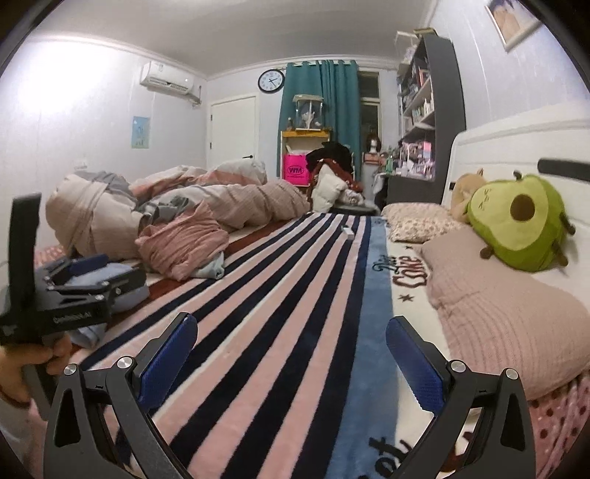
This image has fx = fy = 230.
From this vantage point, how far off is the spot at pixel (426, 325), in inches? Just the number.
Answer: 13.8
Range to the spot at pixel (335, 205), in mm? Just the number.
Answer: 2018
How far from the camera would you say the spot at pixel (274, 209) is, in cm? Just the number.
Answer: 103.2
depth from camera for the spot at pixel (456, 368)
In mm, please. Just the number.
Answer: 61
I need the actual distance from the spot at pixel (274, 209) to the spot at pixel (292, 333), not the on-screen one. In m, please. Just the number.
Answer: 0.748
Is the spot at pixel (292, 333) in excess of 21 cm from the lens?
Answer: Yep
